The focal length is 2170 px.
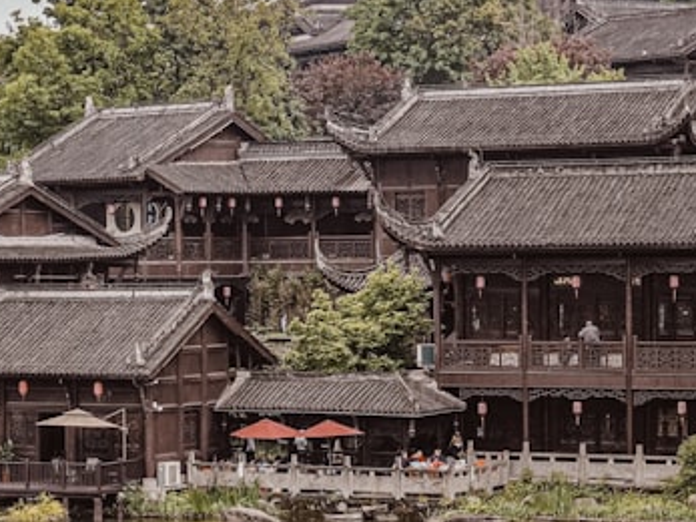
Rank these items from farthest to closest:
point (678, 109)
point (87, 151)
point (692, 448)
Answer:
1. point (87, 151)
2. point (678, 109)
3. point (692, 448)

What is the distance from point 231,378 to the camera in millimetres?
56233

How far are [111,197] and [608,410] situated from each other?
2240 centimetres

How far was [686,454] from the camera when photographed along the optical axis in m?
51.8

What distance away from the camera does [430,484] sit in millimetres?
52521

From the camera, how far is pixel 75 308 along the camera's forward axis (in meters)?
55.7

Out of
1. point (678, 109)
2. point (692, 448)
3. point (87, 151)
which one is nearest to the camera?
point (692, 448)

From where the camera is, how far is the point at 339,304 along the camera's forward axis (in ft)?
192

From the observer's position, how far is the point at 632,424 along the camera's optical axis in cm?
5416

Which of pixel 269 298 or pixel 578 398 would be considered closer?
pixel 578 398

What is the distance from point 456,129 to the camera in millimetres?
65569

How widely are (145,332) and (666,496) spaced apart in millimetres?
13250

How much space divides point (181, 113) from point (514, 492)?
2581 centimetres

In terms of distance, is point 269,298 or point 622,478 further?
point 269,298

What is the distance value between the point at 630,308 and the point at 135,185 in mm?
22881

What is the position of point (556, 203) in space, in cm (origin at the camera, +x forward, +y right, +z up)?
(5620, 535, 147)

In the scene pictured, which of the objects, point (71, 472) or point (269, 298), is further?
point (269, 298)

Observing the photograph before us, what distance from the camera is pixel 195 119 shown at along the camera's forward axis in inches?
2904

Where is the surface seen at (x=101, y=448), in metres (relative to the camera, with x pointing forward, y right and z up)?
(54.10, -6.17, -4.69)

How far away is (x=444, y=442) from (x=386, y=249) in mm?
14130

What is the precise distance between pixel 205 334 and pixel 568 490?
9.90 metres

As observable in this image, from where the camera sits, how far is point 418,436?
56.1 m

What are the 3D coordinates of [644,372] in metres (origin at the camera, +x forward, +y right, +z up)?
(53.80, 7.27, -2.73)
